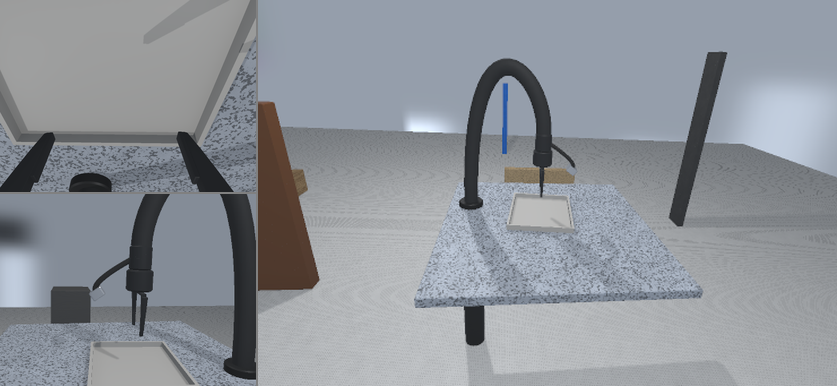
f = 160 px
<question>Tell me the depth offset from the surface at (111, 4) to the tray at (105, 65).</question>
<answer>Roughly 0.035 meters.</answer>
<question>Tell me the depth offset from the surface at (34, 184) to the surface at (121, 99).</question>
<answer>Roughly -0.129 meters.</answer>
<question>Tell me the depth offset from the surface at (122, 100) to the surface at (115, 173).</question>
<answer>Roughly 0.111 meters.</answer>
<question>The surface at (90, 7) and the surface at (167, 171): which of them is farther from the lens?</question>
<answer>The surface at (167, 171) is farther.</answer>
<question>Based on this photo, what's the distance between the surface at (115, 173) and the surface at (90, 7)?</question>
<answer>My estimate is 0.299 meters.</answer>
